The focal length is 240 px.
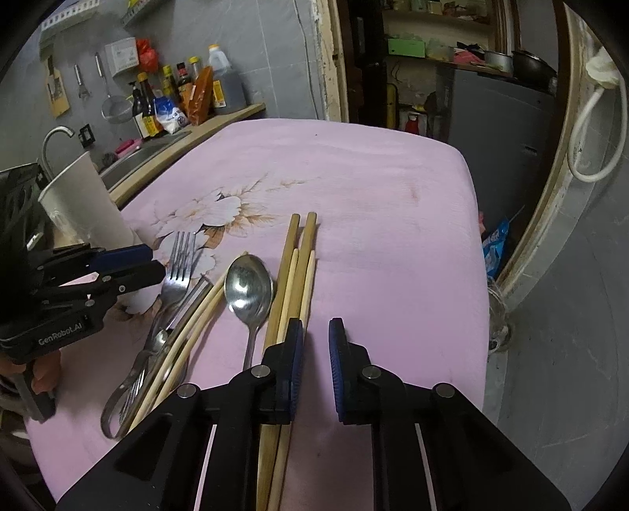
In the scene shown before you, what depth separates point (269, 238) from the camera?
0.205 meters

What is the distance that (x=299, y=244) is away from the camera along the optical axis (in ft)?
0.609

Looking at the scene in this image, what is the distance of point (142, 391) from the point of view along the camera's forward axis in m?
0.117

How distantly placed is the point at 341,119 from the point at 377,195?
0.534 m

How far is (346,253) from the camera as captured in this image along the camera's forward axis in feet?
0.577

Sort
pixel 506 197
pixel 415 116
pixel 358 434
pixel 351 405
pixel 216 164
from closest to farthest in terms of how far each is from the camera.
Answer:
1. pixel 351 405
2. pixel 358 434
3. pixel 216 164
4. pixel 506 197
5. pixel 415 116

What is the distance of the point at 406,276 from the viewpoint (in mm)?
153

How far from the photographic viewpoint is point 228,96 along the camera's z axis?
0.570 m

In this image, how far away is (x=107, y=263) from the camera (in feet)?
0.426

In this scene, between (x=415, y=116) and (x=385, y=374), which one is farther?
(x=415, y=116)

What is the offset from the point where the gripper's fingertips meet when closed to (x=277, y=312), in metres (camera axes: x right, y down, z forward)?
(-0.022, -0.006, 0.015)

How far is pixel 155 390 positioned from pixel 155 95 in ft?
2.956

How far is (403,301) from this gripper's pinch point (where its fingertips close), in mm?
58

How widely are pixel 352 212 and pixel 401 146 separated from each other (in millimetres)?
171

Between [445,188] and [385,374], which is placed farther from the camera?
[445,188]

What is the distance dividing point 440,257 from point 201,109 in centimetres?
76.0

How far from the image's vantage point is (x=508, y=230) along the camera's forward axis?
30.32 inches

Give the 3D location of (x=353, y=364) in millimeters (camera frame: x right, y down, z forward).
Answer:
(16, 39, 87)

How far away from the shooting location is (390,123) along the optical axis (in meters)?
1.333

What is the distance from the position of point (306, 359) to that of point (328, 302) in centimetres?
4.0

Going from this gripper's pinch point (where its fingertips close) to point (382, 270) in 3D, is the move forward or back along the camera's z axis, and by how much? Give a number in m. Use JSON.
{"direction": "forward", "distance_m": 0.030}

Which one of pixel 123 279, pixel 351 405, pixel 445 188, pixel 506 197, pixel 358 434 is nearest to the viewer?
pixel 351 405

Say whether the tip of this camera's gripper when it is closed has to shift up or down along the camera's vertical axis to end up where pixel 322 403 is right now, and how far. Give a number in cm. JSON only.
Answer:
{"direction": "down", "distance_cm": 3.7}

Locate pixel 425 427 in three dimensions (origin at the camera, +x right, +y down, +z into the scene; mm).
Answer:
(38, 56, 61)

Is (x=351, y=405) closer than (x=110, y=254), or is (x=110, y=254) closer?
(x=351, y=405)

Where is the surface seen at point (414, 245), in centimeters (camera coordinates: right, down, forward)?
(7.6, -1.3, 17.0)

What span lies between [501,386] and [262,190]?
0.986 metres
